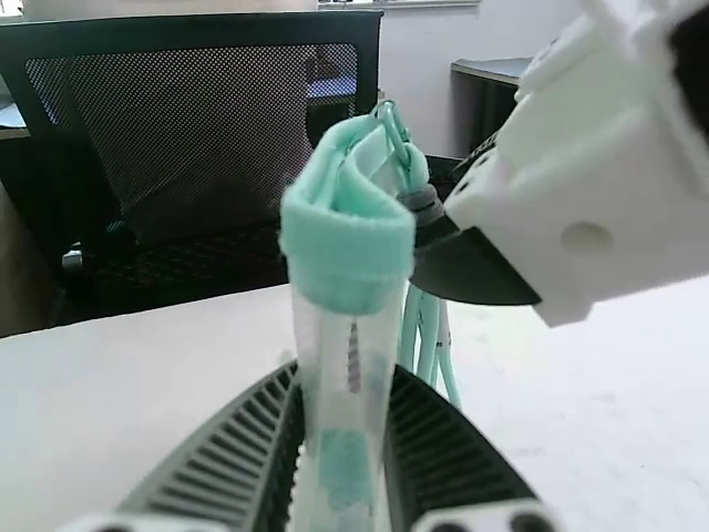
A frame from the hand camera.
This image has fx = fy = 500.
**Between the surface at x=431, y=224 and the surface at x=698, y=336, which is nearer the lens?**
surface at x=431, y=224

**Checking: how far is the surface at x=305, y=26 from my camera right now? (in meters)**
0.58

**What's the camera depth reading for the surface at x=438, y=166? (in meters)**
1.34

**Is the surface at x=579, y=457 farther from the camera than the surface at x=75, y=188, or is it the other way around?**
surface at x=75, y=188

**The surface at x=493, y=429 — depth? (in meters)**
0.31

